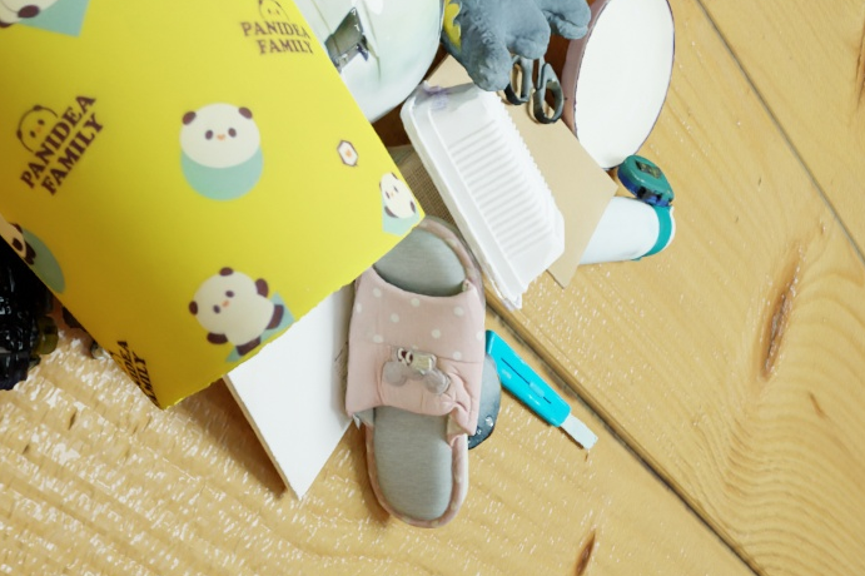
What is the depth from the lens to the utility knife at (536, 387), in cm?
108.8
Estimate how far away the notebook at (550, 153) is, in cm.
101.3
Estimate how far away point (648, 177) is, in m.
1.135
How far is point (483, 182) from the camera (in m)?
0.851
